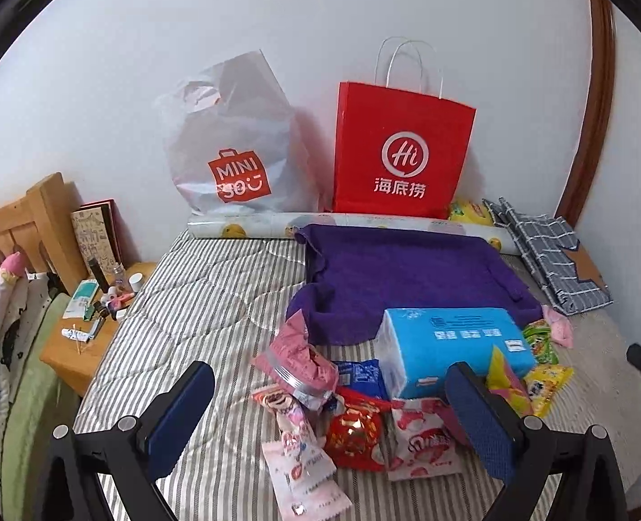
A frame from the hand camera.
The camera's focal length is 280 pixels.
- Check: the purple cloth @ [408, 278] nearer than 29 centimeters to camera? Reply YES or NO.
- NO.
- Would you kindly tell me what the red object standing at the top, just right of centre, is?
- A red paper shopping bag
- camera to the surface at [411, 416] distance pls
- Roughly 19.5 centimeters.
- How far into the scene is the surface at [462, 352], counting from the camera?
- Roughly 21.4 centimeters.
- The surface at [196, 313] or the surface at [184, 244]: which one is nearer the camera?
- The surface at [196, 313].
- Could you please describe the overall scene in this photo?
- A bed with striped bedding holds a folded cloth, a blue package, a rolled-up sheet and a number of colourful snack packets, with two shopping bags standing against the wall behind. To the left is a small wooden nightstand crowded with little bottles and other items. Two dark gripper fingers reach in from the bottom of the picture.
